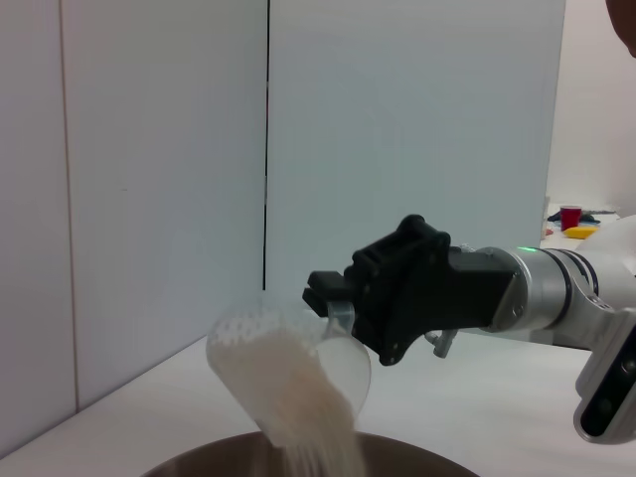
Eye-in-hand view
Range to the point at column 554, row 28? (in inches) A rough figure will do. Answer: Looks like 30 in.
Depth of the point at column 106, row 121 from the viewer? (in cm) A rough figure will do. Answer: Roughly 59 cm.
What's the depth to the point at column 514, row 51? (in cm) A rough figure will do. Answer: Approximately 79 cm.
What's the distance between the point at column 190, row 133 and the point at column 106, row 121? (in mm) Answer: It's about 149 mm.
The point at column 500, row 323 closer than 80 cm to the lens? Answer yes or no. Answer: yes
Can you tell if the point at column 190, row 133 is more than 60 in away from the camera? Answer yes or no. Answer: no
